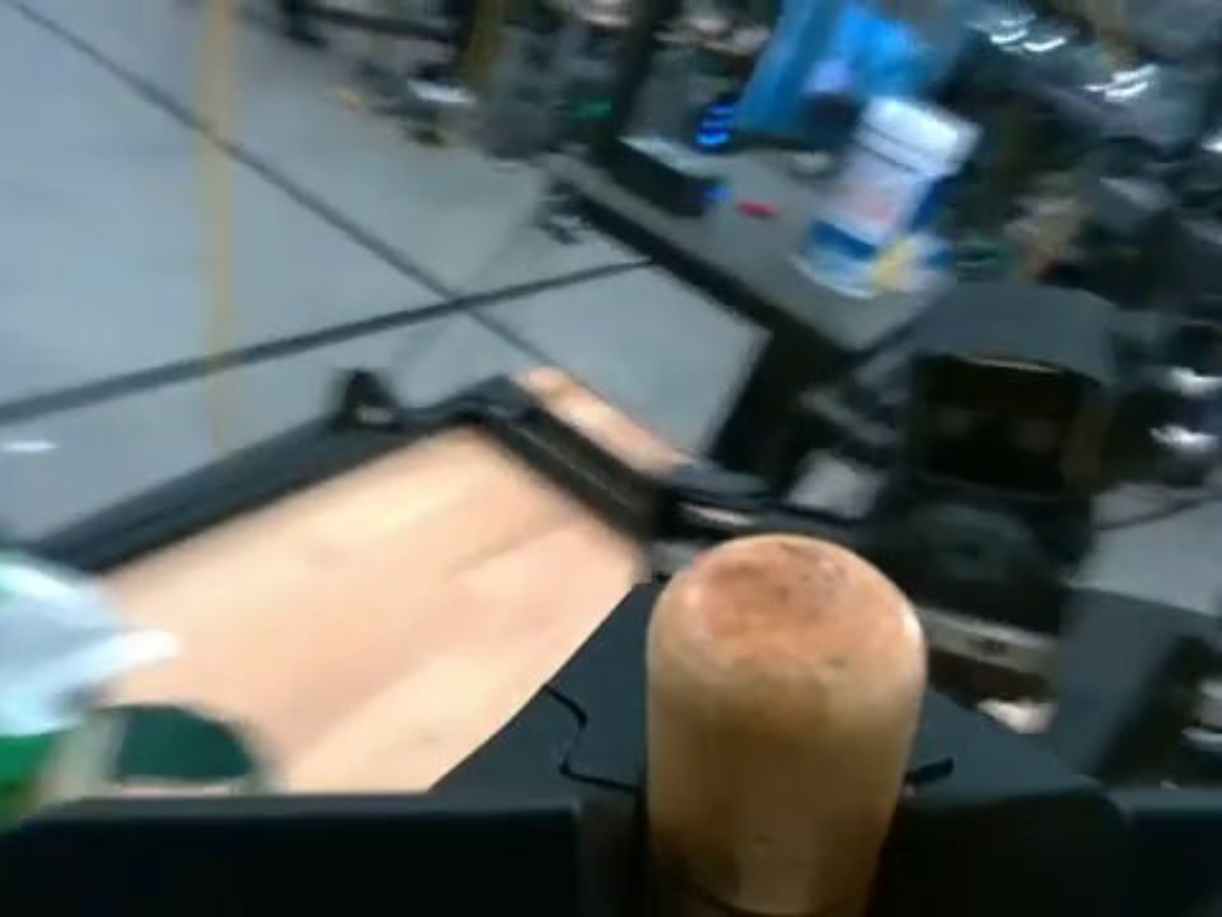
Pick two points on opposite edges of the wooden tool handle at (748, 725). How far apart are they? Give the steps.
Real span ≈ 2.0 cm
Endpoints: (647, 725), (915, 725)
Apparent span = 915 − 647 = 268 px
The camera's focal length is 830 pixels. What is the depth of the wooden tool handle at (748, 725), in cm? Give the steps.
Depth = focal length × real span ÷ apparent span = 830 × 2.0 ÷ 268 = 6.2 cm
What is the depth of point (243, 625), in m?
0.475
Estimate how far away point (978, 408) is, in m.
0.204
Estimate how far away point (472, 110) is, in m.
4.602
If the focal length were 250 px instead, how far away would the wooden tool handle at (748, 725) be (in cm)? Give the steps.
Depth = focal length × real span ÷ apparent span = 250 × 2.0 ÷ 268 = 1.9 cm
